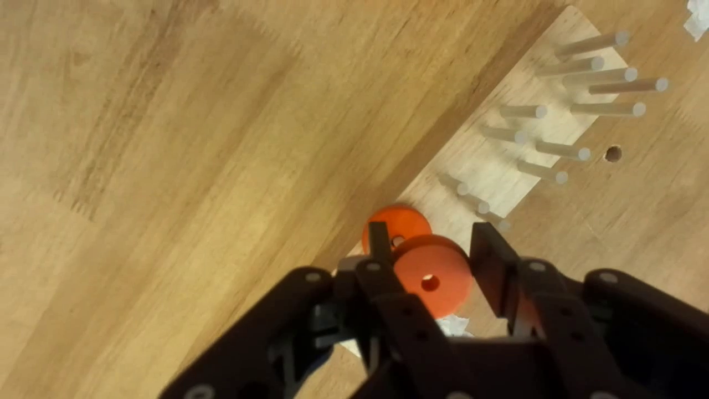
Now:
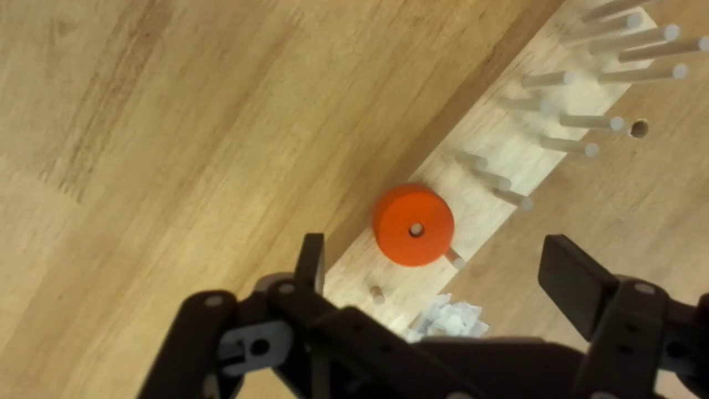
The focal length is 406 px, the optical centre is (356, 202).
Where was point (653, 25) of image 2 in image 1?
[625, 60]
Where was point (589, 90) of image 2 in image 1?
[562, 118]
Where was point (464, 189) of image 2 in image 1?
[448, 209]
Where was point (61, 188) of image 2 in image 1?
[74, 207]
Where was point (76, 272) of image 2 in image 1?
[87, 286]
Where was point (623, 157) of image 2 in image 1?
[599, 178]
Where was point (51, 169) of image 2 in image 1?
[65, 189]
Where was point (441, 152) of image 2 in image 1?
[426, 174]
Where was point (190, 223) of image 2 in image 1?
[195, 239]
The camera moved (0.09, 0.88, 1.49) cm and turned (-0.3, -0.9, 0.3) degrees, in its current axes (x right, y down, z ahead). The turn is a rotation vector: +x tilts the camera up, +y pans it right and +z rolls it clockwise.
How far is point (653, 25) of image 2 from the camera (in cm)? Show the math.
Match in image 1: (625, 60)
Lens distortion: small
With the camera's turn undone = (625, 60) rotated by (0.3, 0.9, -0.3) degrees = (634, 55)
Disparity in y = 55 − 25 = 30 px
Pixels from centre = 55 − 202 = -147 px
Depth = (focal length × move down − pixels from centre × move ahead) ÷ disparity = (406 × 0.88 − (-147) × 1.49) ÷ 30 = (357.28 − (-219.03)) ÷ 30 = 576.31 ÷ 30 = 19.2 cm
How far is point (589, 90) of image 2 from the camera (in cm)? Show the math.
Match in image 1: (562, 118)
Lens distortion: small
With the camera's turn undone = (562, 118) rotated by (0.3, 0.9, -0.3) degrees = (570, 114)
Disparity in y = 114 − 90 = 24 px
Pixels from centre = 114 − 202 = -88 px
Depth = (focal length × move down − pixels from centre × move ahead) ÷ disparity = (406 × 0.88 − (-88) × 1.49) ÷ 24 = (357.28 − (-131.12)) ÷ 24 = 488.4 ÷ 24 = 20.3 cm
